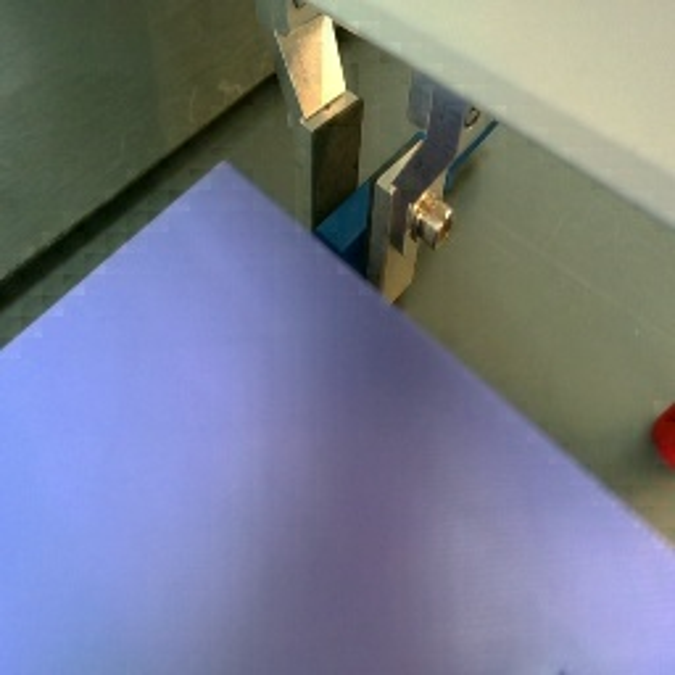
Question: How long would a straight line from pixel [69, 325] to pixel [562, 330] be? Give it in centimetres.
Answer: 14.9 cm

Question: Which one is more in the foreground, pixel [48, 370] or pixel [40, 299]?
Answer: Pixel [48, 370]

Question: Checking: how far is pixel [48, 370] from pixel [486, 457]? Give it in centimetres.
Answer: 8.0 cm

